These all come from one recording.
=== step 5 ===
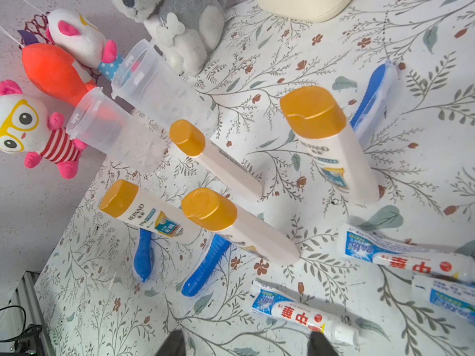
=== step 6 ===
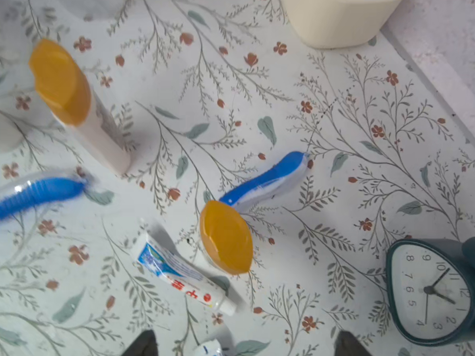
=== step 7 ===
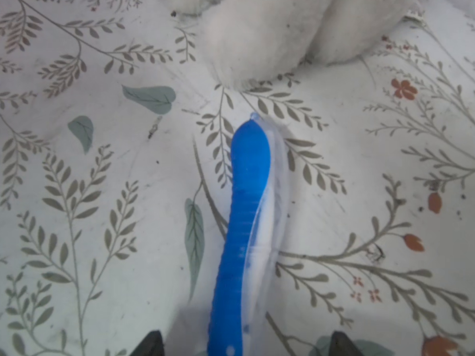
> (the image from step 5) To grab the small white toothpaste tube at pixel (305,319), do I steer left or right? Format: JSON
{"answer": "right"}
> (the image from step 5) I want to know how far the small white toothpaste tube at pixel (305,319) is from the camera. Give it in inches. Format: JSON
{"answer_in": 8.3}
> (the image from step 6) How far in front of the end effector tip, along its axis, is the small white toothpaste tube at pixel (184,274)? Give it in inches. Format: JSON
{"answer_in": 4.7}
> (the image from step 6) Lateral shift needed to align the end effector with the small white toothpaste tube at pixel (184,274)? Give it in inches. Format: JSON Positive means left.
{"left_in": 2.2}
